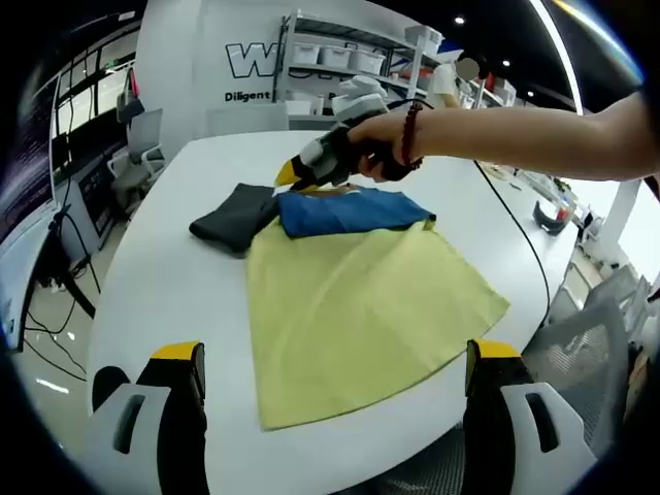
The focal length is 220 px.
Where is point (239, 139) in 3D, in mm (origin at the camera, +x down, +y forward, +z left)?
(-466, 801, 413)

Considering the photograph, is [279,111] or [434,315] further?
[279,111]

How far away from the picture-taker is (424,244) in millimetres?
361

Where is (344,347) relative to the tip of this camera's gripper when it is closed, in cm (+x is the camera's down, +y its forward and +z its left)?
(5.2, 8.3, -1.3)

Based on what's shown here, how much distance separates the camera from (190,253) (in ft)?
0.91

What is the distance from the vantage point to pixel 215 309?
0.719 feet

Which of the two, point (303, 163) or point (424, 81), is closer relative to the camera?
point (303, 163)

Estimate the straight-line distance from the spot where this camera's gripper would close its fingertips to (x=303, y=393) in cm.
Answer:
9.4

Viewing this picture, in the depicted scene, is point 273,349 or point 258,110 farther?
point 258,110

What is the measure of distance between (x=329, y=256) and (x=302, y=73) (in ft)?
9.03

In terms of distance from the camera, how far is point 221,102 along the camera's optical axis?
1.84 metres

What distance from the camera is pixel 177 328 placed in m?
0.19

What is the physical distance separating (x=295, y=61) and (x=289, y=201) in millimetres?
2057

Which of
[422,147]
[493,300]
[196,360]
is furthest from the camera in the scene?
[493,300]

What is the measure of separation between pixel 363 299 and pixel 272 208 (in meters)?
0.20

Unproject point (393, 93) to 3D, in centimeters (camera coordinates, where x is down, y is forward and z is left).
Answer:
(-224.3, 253.0, -85.0)

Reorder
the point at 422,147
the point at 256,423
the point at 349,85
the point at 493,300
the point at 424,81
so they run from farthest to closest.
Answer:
1. the point at 424,81
2. the point at 493,300
3. the point at 349,85
4. the point at 422,147
5. the point at 256,423

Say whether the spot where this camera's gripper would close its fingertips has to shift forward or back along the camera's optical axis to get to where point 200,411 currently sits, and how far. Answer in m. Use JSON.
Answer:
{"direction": "back", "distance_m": 0.072}

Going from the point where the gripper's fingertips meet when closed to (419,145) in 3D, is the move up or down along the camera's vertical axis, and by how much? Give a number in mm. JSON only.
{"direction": "up", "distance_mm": 152}

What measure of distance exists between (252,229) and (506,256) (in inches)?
20.35

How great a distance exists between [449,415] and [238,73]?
2906 mm

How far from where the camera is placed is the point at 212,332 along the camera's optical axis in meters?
0.20

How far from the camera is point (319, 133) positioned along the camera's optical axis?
99.5 cm

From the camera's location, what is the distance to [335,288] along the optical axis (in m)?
0.27

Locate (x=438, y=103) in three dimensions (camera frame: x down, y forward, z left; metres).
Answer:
(-0.994, 1.148, -0.718)

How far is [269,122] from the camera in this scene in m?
1.01

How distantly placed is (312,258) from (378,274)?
9.3cm
